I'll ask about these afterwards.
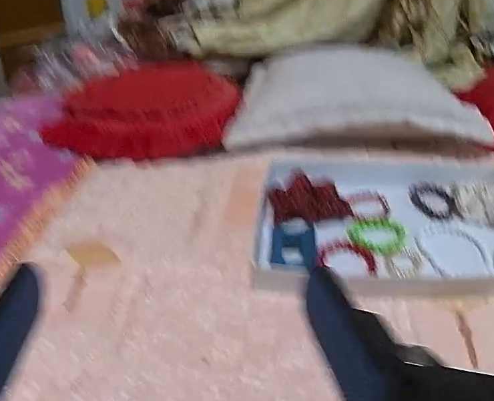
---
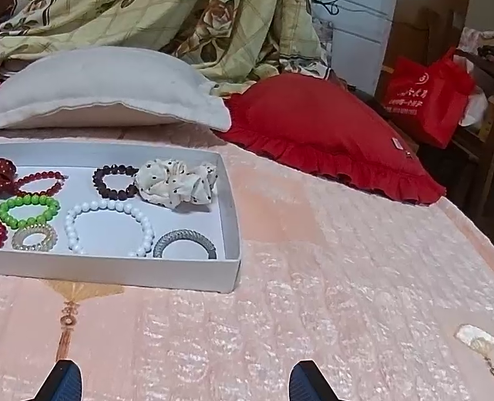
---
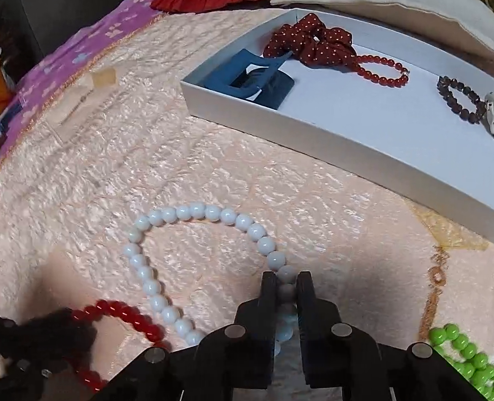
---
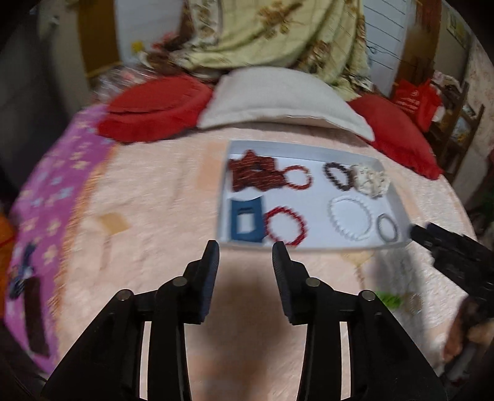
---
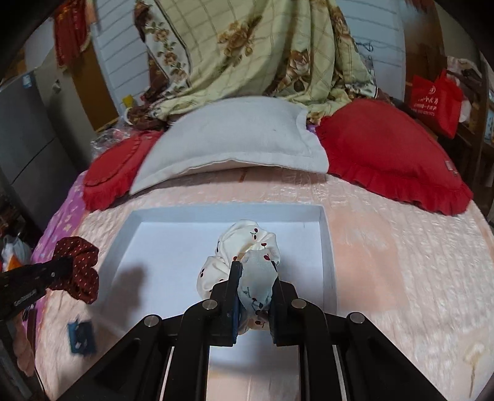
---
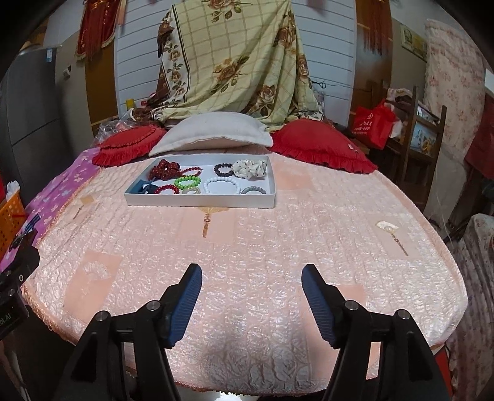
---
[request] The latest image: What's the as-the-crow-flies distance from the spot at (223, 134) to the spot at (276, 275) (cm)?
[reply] 47.9
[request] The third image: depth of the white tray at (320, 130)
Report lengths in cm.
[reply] 13.6
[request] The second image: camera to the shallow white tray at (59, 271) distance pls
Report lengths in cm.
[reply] 25.0
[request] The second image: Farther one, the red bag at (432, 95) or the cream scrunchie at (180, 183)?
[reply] red bag
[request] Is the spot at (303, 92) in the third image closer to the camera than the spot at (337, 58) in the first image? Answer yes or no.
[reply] Yes
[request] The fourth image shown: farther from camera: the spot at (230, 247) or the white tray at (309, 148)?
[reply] white tray at (309, 148)
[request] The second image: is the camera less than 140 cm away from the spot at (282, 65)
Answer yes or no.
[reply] Yes
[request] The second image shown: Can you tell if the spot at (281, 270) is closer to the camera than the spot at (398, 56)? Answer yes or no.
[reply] Yes
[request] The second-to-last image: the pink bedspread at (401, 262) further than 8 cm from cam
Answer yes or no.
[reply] Yes
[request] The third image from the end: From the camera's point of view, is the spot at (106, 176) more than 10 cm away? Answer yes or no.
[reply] Yes
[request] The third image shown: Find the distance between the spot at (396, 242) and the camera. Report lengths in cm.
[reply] 12.5
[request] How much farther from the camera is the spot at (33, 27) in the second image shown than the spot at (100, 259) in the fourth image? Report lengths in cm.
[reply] 64.4
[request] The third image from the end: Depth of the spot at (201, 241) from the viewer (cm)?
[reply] 25.3
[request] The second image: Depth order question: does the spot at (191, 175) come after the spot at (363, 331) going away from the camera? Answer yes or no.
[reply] Yes
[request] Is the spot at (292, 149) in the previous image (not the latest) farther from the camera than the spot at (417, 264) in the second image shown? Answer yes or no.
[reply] No
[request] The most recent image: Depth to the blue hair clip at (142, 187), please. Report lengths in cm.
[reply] 41.2
